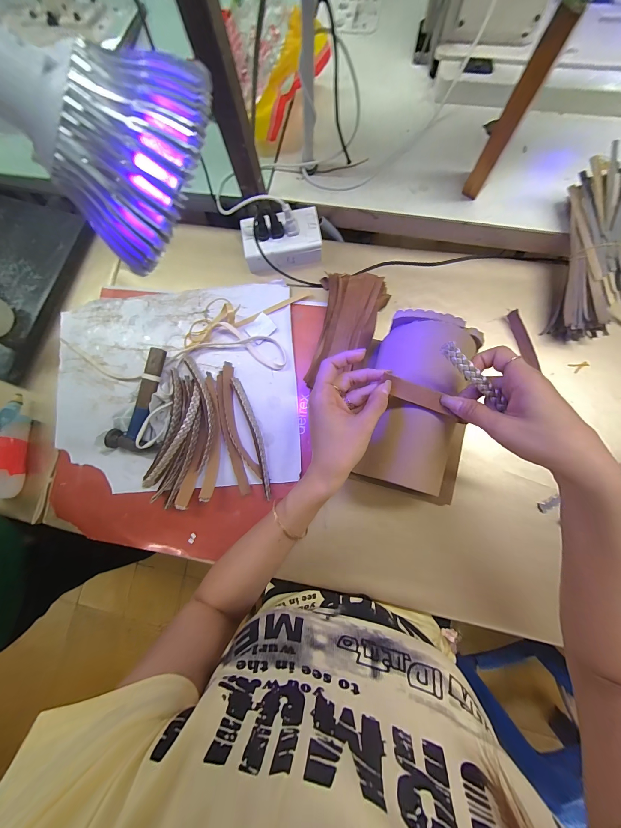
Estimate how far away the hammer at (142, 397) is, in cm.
43.6
